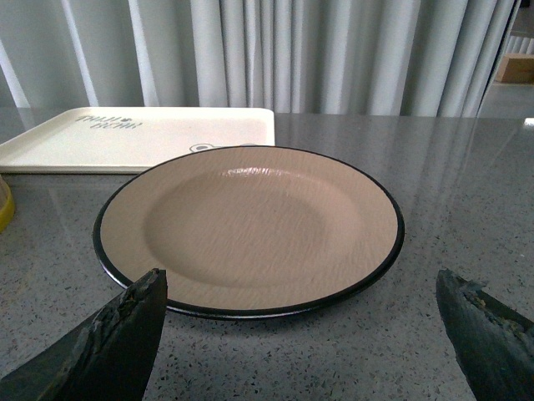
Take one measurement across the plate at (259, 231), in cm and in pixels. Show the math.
True size ≈ 20.5 cm
Edges: (93, 236), (403, 228)
Size in the image = √((403 − 93)² + (236 − 228)²) = 310 px
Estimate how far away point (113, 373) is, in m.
0.074
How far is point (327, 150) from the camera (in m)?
0.487
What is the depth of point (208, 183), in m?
0.320
